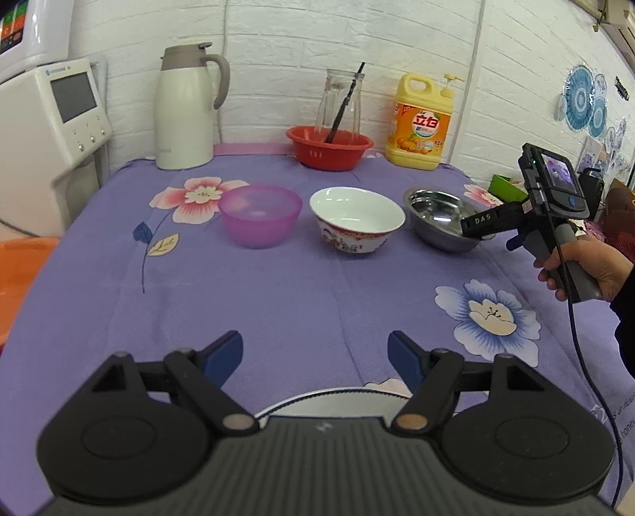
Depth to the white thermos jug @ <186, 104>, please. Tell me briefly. The depth is 44.9 cm.
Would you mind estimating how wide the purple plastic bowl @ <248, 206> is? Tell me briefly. Just about 8.4 cm.
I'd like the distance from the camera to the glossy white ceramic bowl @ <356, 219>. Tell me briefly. Approximately 38.6 cm.
